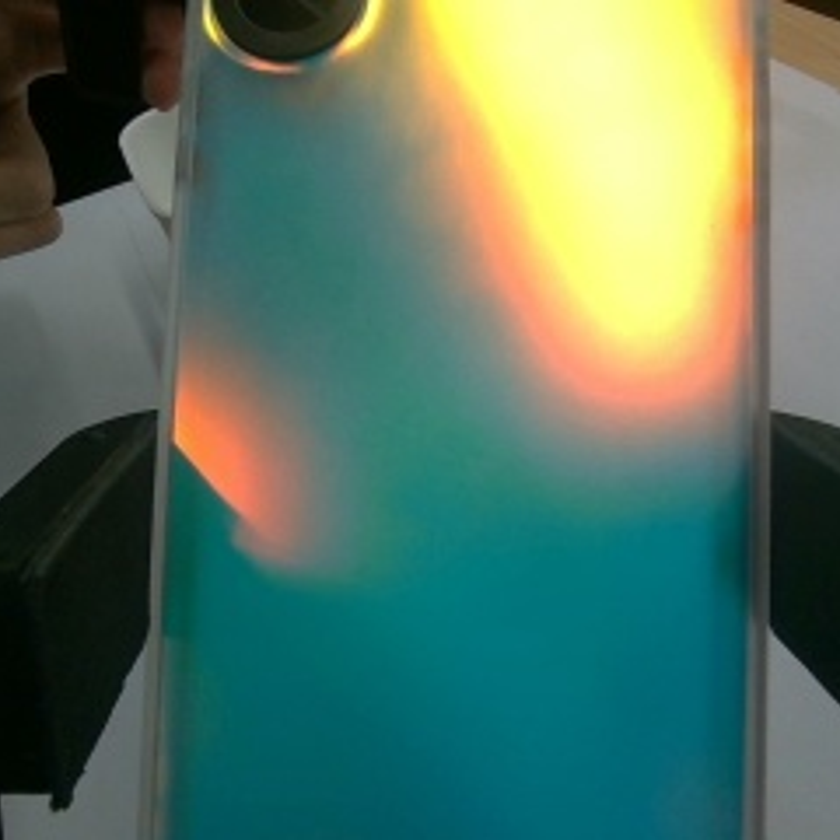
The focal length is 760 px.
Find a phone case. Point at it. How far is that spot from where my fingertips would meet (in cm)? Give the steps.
Where the fingertips would meet: pixel (444, 463), depth ~ 11.2 cm
Phone case: pixel (453, 656), depth ~ 8.0 cm
Ahead = object depth - fingertip depth = 8.0 - 11.2 = -3.2 cm
Right of the fingertips ~ -0.2 cm
Down from the fingertips ~ 1.8 cm
Total distance = sqrt(ahead**2 + right**2 + down**2) = sqrt((-3.2)**2 + (-0.2)**2 + 1.8**2) = 3.7 cm
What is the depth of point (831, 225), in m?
0.36
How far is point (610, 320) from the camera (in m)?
0.08
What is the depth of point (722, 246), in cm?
8.3
